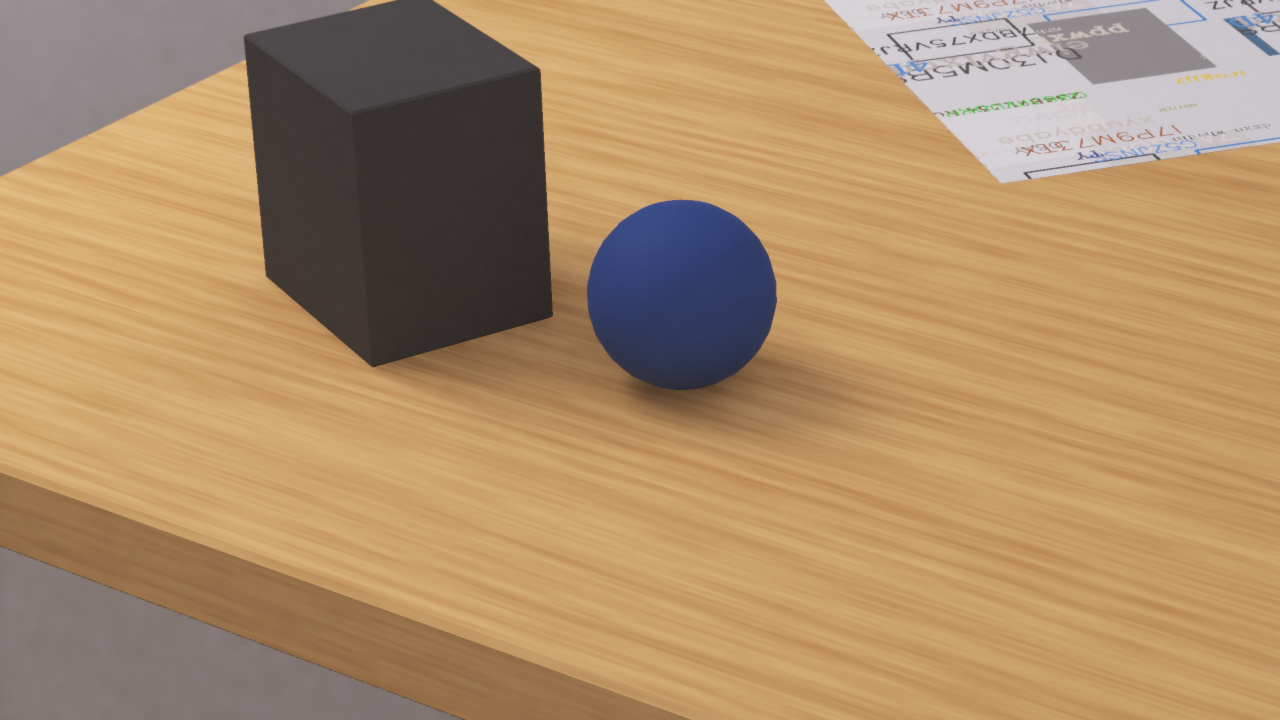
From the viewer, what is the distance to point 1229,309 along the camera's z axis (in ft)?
3.391

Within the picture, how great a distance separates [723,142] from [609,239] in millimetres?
192

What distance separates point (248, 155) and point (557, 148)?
109 millimetres

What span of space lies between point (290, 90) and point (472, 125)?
0.196 feet

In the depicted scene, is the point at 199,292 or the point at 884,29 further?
the point at 884,29

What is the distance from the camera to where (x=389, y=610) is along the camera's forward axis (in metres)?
0.891

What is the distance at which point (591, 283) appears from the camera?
982 millimetres

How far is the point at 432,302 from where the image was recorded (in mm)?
1018

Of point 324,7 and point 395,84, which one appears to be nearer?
point 395,84

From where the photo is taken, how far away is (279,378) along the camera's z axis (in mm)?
1013

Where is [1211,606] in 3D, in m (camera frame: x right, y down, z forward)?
(0.151, 0.065, 0.875)

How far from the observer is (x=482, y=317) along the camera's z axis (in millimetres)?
1030

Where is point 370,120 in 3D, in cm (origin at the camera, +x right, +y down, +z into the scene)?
(-8.0, -7.1, 98.2)

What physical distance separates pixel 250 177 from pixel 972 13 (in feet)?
0.971

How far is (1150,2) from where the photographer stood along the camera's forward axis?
1.274 metres

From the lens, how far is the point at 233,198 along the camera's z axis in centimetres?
113.6

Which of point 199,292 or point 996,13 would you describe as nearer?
point 199,292
